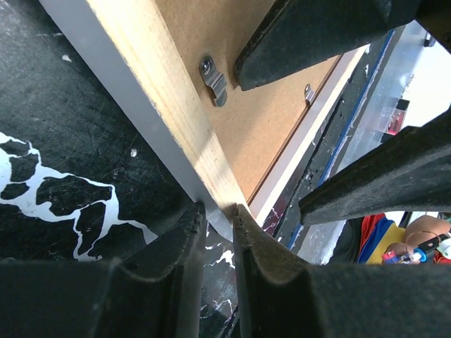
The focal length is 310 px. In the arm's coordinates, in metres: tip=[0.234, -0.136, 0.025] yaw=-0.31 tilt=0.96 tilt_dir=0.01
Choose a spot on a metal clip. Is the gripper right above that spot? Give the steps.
Metal clip: pixel (213, 79)
Spot straight below the gripper: (217, 208)
Error right in the image: about -0.002 m
Error up in the image: about 0.065 m
Image right, in the arm's axes = (cos(yaw), sin(yaw)) = (cos(-0.31), sin(-0.31)) = (0.952, -0.305)
Image up, in the arm's axes = (-sin(yaw), cos(yaw)) = (0.305, 0.952)
Move = error right * image right + error up * image up = -0.002 * (0.952, -0.305) + 0.065 * (0.305, 0.952) = (0.018, 0.062) m
Goal = tip + move = (0.234, -0.136) + (0.018, 0.062) = (0.252, -0.074) m
Length of the move = sqrt(0.018^2 + 0.062^2) = 0.065 m
Lined up (within 0.02 m)? 0.065 >= 0.02, so no
